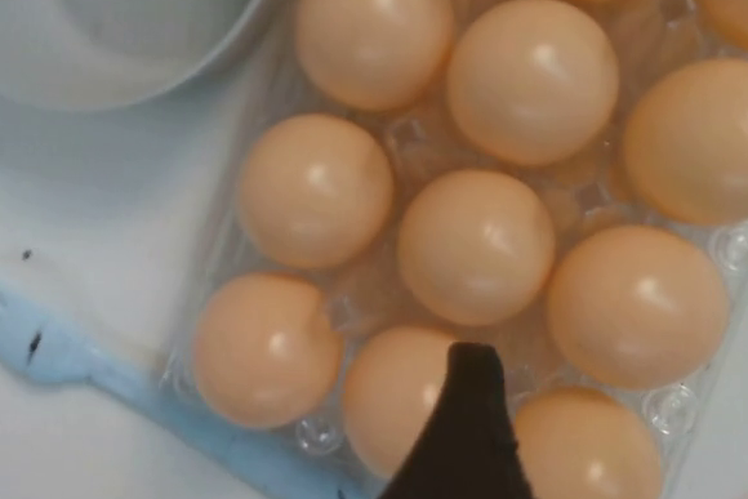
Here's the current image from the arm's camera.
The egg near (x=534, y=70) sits 202mm from the camera.
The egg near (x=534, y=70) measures 45mm across.
